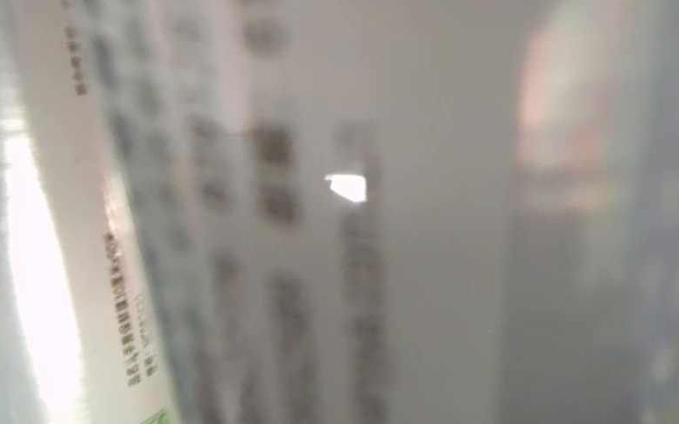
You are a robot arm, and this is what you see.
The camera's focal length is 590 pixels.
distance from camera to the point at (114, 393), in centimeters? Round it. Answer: Around 14 cm.
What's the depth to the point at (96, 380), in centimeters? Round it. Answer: Its depth is about 13 cm.
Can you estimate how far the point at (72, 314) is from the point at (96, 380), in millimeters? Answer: ~16 mm
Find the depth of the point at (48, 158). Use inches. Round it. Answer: About 4 in.
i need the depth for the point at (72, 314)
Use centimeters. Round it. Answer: The point at (72, 314) sits about 12 cm away.
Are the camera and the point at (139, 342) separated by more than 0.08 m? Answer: yes
